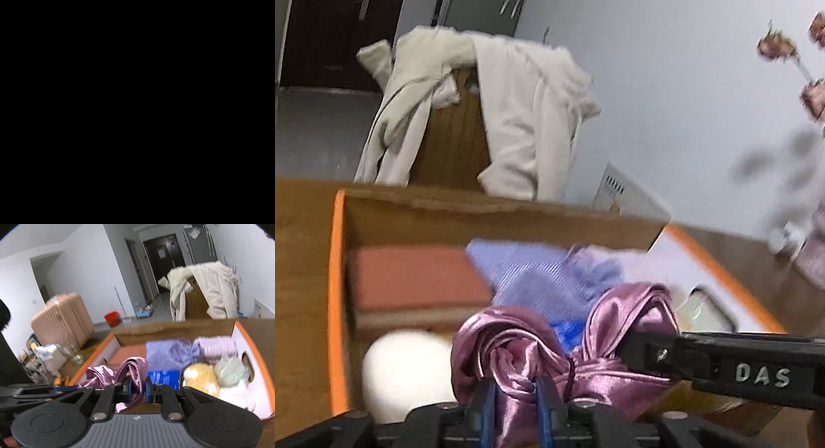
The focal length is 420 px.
[request] Estimate the distance between the camera and the white ball @ (405, 370). I need it in centimetres.
[reply] 20.2 cm
[request] Work out how much farther the cream coat @ (486, 118) lies from the camera than the reddish folded cloth @ (419, 274) does. I need it in centimetres.
[reply] 69.0 cm
[request] Which would the camera see as farther away: the shiny purple satin cloth @ (521, 353) or the point at (685, 249)?
[reply] the point at (685, 249)
[request] Which is closer to the camera if you compare the point at (607, 100) and the point at (438, 325)?
[reply] the point at (438, 325)
[request] How far into the scene is the point at (552, 175), counting from the camera, in centimetres?
[reply] 104.7 cm
